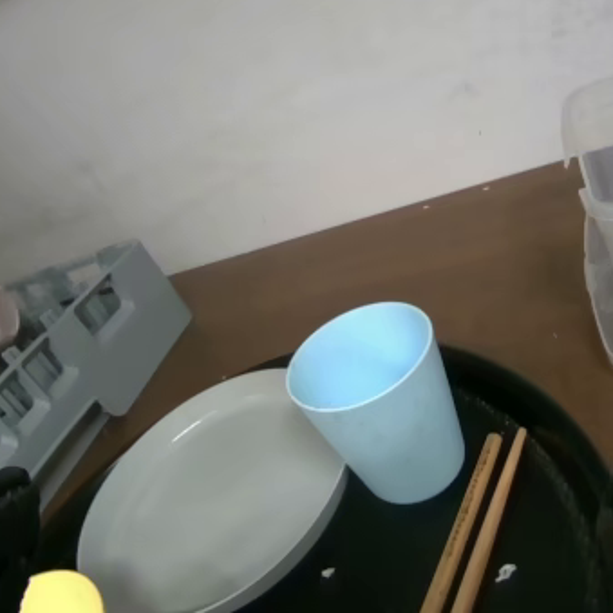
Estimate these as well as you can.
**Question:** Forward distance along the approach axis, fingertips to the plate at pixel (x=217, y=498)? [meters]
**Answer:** The fingertips would draw level with the plate at pixel (x=217, y=498) after a forward move of 0.211 m.

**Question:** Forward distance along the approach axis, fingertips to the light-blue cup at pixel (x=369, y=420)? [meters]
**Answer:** The fingertips would draw level with the light-blue cup at pixel (x=369, y=420) after a forward move of 0.142 m.

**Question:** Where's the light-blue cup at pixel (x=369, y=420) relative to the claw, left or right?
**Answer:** The lateral correction needed for the light-blue cup at pixel (x=369, y=420) is to the right.

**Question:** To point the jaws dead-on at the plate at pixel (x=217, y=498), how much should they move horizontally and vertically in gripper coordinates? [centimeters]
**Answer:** To center the plate at pixel (x=217, y=498) on the tool axis, the gripper moves 6.3 cm to the left and 20.7 cm down.

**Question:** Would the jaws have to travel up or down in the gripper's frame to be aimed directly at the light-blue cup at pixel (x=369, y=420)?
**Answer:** For pointing at the light-blue cup at pixel (x=369, y=420), the required vertical shift in the end effector's frame is down.

